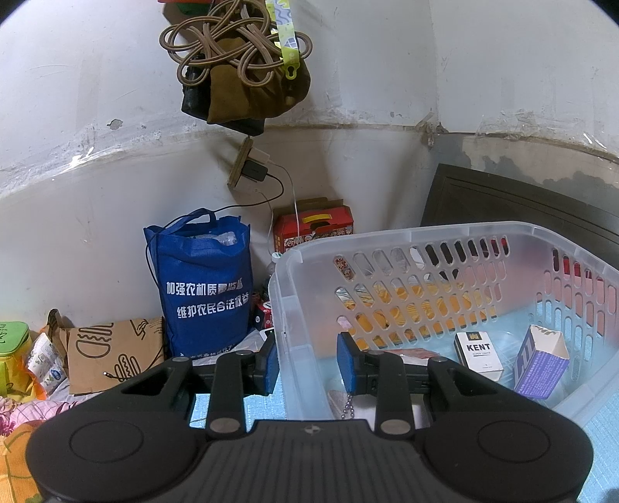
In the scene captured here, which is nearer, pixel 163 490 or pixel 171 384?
pixel 163 490

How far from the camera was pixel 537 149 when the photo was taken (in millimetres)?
699

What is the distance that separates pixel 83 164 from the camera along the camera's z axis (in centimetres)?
50.4

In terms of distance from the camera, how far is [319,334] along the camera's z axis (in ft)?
0.750

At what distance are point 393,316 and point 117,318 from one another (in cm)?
77.6

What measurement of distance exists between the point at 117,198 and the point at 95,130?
0.623ft

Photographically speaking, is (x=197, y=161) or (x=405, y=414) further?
(x=197, y=161)

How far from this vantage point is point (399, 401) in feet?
0.225

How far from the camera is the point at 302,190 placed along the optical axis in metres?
0.861

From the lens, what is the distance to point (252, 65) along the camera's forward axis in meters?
0.426

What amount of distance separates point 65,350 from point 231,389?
32.27 inches

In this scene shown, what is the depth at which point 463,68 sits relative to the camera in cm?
82.2

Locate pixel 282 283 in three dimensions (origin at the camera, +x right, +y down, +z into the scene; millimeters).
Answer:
(-16, 6, 171)

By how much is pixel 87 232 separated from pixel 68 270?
123 mm

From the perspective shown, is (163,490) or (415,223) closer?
(163,490)

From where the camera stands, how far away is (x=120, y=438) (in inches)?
1.92

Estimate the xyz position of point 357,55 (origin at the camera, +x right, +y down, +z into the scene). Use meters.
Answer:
(0.163, -0.733, 0.752)
